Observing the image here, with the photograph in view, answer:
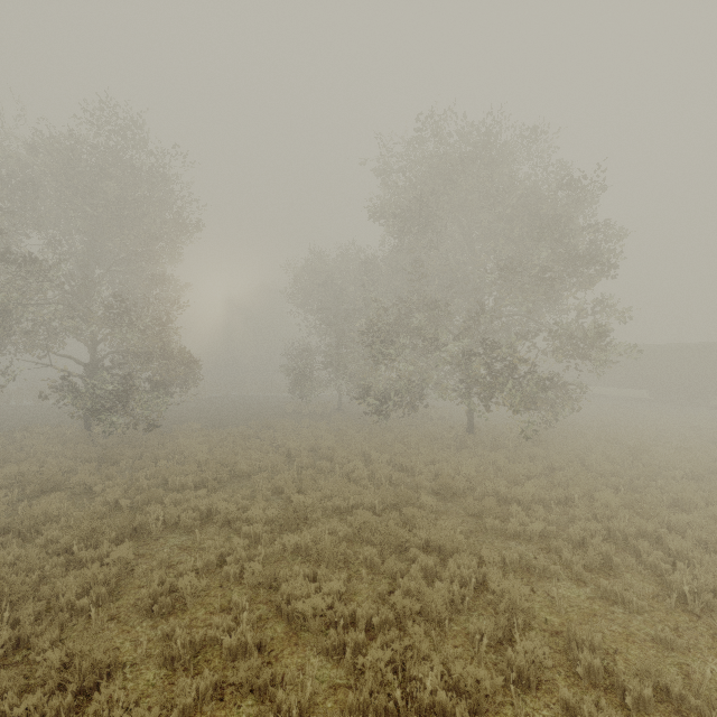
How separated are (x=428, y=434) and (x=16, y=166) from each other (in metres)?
24.0

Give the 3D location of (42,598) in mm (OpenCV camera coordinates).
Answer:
(-5911, 4488, 6695)

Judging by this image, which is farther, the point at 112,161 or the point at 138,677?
the point at 112,161

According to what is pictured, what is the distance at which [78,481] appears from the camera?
1203 centimetres

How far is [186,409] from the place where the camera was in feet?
104

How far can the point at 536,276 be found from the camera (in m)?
16.2

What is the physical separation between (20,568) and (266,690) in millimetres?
6034

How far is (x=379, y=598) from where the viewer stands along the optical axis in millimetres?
6625

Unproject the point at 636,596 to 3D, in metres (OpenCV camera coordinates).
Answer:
(5.25, 4.49, 6.76)

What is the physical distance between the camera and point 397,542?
321 inches

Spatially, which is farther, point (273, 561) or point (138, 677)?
point (273, 561)

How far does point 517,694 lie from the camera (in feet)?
15.5

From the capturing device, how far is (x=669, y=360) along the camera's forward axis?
28.6 meters

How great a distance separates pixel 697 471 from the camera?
43.9 feet

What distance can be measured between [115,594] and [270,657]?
3.59m

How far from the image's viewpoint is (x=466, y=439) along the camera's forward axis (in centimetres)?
1766

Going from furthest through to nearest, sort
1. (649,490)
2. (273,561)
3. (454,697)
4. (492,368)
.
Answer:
(492,368) → (649,490) → (273,561) → (454,697)

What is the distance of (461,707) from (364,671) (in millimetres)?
1511

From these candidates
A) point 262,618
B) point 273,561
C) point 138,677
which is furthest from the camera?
point 273,561

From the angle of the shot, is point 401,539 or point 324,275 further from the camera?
point 324,275
